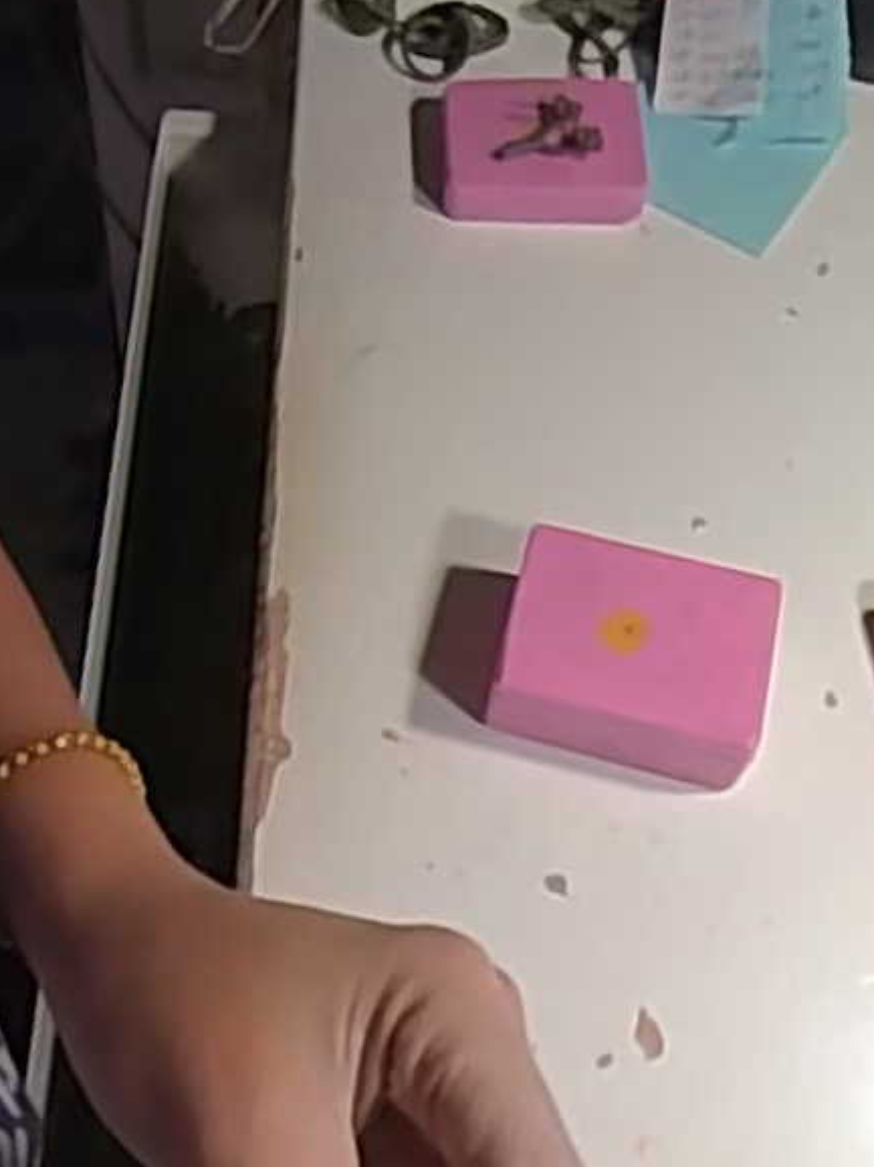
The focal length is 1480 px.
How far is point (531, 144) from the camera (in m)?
0.52
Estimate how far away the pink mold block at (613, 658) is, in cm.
41.3
